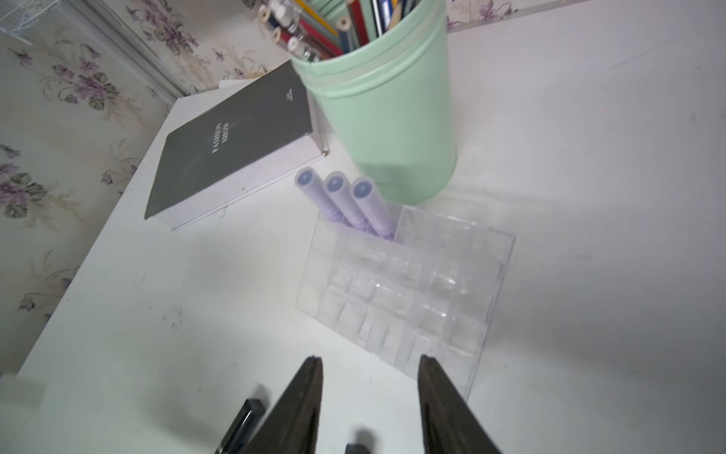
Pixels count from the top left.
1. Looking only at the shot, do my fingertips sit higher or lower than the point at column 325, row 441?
In the shot, the fingertips appear higher than the point at column 325, row 441.
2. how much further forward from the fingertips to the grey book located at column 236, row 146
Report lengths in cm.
Close to 28.6 cm.
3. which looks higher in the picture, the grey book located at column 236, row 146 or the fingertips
In the picture, the grey book located at column 236, row 146 appears higher than the fingertips.
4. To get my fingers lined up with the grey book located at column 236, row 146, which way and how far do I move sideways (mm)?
About 177 mm to the left.
